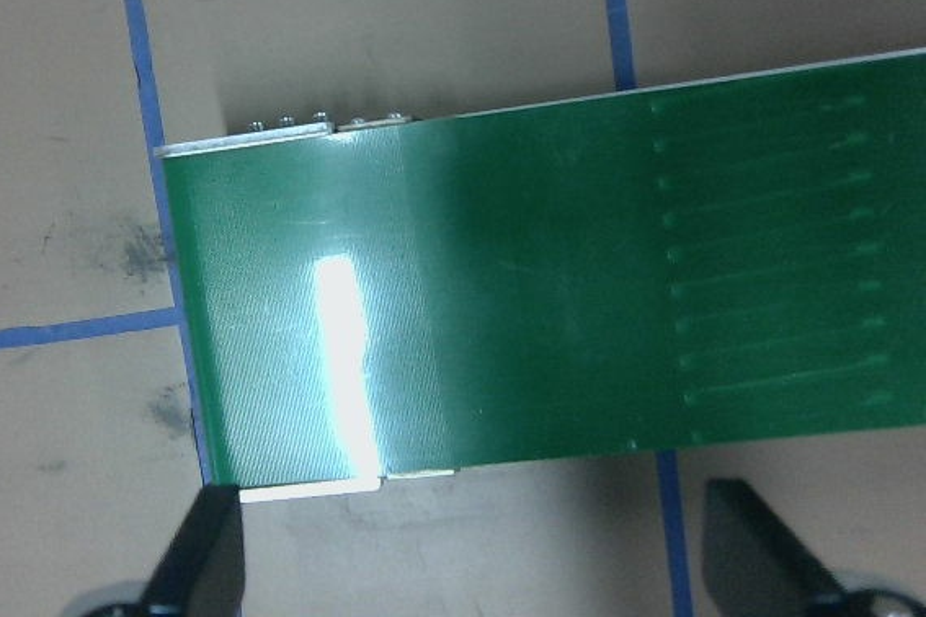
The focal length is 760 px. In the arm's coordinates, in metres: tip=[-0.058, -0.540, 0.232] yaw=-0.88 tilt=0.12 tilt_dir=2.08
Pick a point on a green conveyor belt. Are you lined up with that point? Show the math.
Green conveyor belt: at (673, 266)
Where the gripper would land: (481, 331)
Offset right in the image: about 0.078 m
Offset up in the image: about 0.027 m
Image right, in the arm's axes = (cos(yaw), sin(yaw)) = (cos(-0.88), sin(-0.88)) = (0.637, -0.771)
Image up, in the arm's axes = (-sin(yaw), cos(yaw)) = (0.771, 0.637)
Move = offset right * image right + offset up * image up = 0.078 * (0.637, -0.771) + 0.027 * (0.771, 0.637) = (0.071, -0.043) m
New position = tip + move = (-0.058, -0.540) + (0.071, -0.043) = (0.013, -0.583) m
Length of the move = sqrt(0.071^2 + (-0.043)^2) = 0.083 m
Lined up (within 0.02 m)? 0.083 >= 0.02, so no
